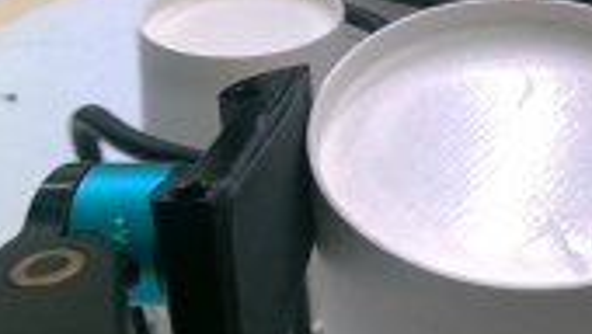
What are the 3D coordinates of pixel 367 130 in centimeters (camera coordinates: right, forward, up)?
(0.9, 9.4, 0.5)

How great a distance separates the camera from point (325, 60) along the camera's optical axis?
0.20 meters

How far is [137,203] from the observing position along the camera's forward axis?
0.09 meters

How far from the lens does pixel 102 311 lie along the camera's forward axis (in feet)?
0.22

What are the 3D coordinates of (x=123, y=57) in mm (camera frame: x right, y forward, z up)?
(-102, 489, 68)

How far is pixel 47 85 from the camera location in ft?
1.53

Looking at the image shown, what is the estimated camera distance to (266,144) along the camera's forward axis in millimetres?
82

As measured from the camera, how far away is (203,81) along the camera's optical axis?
7.48 inches

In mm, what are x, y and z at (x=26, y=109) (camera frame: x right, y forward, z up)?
(-141, 444, 32)

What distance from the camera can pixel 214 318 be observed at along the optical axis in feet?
0.25

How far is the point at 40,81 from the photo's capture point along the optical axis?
46.9 centimetres

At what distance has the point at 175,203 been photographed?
7.4 cm
